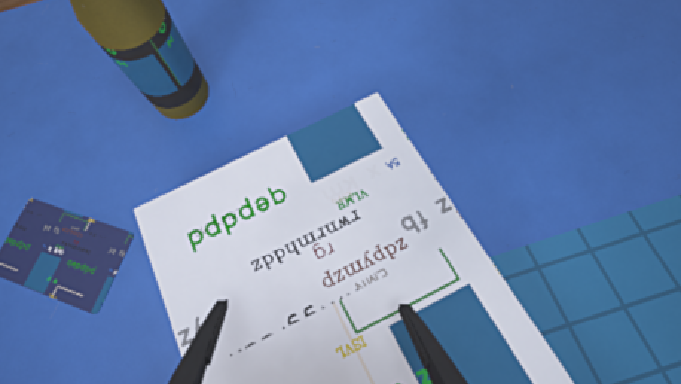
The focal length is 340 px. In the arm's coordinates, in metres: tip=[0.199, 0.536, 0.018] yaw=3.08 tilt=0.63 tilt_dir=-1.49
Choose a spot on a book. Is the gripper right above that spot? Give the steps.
Book: pixel (337, 286)
Spot straight below the gripper: (315, 304)
Error right in the picture ≈ 0.012 m
Error up in the picture ≈ 0.010 m
Picture right, in the arm's axes = (cos(yaw), sin(yaw)) = (cos(3.08), sin(3.08)) = (-0.998, 0.062)
Picture up, in the arm's axes = (-sin(yaw), cos(yaw)) = (-0.062, -0.998)
Move = error right × picture right + error up × picture up = 0.012 × (-0.998, 0.062) + 0.010 × (-0.062, -0.998) = (-0.013, -0.009) m
New position = tip + move = (0.199, 0.536) + (-0.013, -0.009) = (0.186, 0.527) m
Length of the move = √((-0.013)² + (-0.009)²) = 0.016 m
Lined up (within 0.02 m)? 0.016 < 0.02, so yes
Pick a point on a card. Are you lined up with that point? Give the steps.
Card: pixel (63, 255)
Spot straight below the gripper: (315, 304)
Error right in the picture ≈ -0.168 m
Error up in the picture ≈ 0.029 m
Picture right, in the arm's axes = (cos(yaw), sin(yaw)) = (cos(3.08), sin(3.08)) = (-0.998, 0.062)
Picture up, in the arm's axes = (-sin(yaw), cos(yaw)) = (-0.062, -0.998)
Move = error right × picture right + error up × picture up = -0.168 × (-0.998, 0.062) + 0.029 × (-0.062, -0.998) = (0.166, -0.039) m
New position = tip + move = (0.199, 0.536) + (0.166, -0.039) = (0.365, 0.497) m
Length of the move = √(0.166² + (-0.039)²) = 0.171 m
Lined up (within 0.02 m)? 0.171 ≥ 0.02, so no
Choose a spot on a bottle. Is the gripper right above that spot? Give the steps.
Bottle: pixel (119, 9)
Spot straight below the gripper: (315, 304)
Error right in the picture ≈ -0.091 m
Error up in the picture ≈ 0.134 m
Picture right, in the arm's axes = (cos(yaw), sin(yaw)) = (cos(3.08), sin(3.08)) = (-0.998, 0.062)
Picture up, in the arm's axes = (-sin(yaw), cos(yaw)) = (-0.062, -0.998)
Move = error right × picture right + error up × picture up = -0.091 × (-0.998, 0.062) + 0.134 × (-0.062, -0.998) = (0.083, -0.139) m
New position = tip + move = (0.199, 0.536) + (0.083, -0.139) = (0.282, 0.397) m
Length of the move = √(0.083² + (-0.139)²) = 0.162 m
Lined up (within 0.02 m)? 0.162 ≥ 0.02, so no
